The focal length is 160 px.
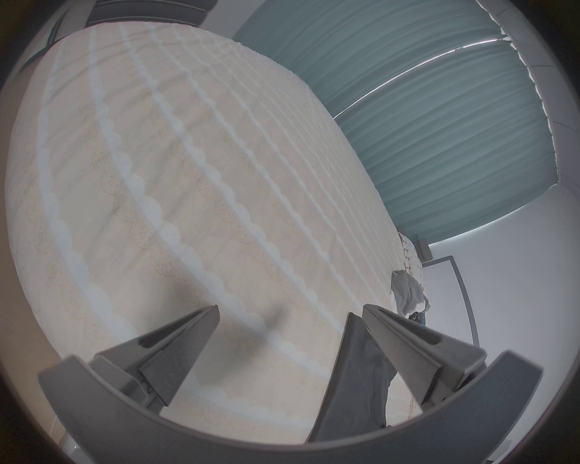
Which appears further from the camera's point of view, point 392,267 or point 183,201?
point 392,267

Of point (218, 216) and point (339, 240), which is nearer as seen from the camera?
point (218, 216)

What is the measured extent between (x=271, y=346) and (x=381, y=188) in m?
1.697

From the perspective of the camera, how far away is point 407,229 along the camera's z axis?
5.013 feet

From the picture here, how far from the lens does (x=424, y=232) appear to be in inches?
56.65

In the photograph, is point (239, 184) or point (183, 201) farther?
point (239, 184)

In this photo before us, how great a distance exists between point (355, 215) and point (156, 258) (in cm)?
47.5

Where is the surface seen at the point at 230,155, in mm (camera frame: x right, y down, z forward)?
(-77, -101, 187)

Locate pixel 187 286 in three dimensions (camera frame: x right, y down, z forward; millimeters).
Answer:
(-82, 43, 110)

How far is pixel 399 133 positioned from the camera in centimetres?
107.3

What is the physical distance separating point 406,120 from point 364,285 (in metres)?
1.520

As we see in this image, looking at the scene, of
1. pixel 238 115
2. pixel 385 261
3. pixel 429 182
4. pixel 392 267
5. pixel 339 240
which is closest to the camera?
pixel 238 115

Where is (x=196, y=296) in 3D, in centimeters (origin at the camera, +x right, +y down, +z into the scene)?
(-7.6, 5.2, 11.2)

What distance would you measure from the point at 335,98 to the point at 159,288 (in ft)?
5.669

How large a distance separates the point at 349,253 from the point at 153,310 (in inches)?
13.53

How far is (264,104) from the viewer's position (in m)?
0.300

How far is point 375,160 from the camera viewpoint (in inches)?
51.51

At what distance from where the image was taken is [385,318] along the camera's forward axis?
0.220 ft

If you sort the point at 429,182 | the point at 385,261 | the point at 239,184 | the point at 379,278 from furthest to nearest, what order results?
the point at 429,182 → the point at 385,261 → the point at 379,278 → the point at 239,184

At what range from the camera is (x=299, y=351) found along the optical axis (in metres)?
0.162

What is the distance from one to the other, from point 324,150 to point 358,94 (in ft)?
3.977

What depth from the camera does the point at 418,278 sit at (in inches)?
34.34

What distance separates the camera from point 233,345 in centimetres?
11.6
